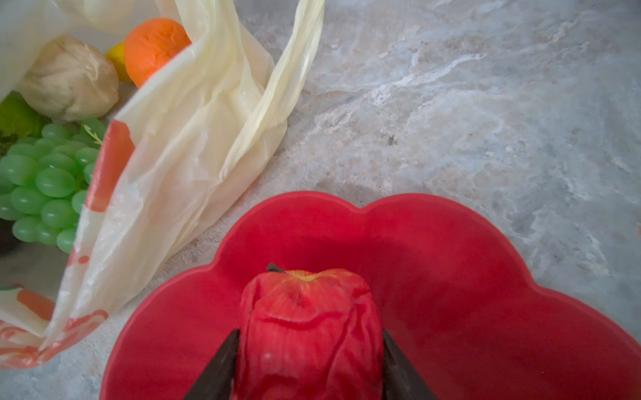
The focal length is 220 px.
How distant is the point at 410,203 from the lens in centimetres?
12.5

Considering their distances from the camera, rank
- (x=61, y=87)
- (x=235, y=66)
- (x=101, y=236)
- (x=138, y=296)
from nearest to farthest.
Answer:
(x=101, y=236), (x=235, y=66), (x=138, y=296), (x=61, y=87)

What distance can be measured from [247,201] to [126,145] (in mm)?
92

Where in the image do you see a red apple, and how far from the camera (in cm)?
(308, 312), 7.4 cm

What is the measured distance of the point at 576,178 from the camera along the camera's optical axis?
17.0 cm

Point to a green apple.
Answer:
[17,118]

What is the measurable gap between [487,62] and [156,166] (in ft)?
0.96

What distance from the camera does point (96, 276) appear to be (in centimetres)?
11.4

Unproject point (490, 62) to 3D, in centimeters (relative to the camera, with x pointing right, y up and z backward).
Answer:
(17.4, 13.5, -21.7)

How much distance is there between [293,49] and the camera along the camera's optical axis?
144mm

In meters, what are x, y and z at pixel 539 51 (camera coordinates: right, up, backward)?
(0.219, 0.143, -0.215)

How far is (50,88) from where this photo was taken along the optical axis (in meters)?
0.19

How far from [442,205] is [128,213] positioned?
16.7 centimetres

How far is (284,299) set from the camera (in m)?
0.08

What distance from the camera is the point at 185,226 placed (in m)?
0.15

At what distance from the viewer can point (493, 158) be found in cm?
18.3

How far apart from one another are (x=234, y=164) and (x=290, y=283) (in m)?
0.10

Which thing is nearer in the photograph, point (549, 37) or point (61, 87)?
point (61, 87)

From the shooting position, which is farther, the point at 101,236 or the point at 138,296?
the point at 138,296
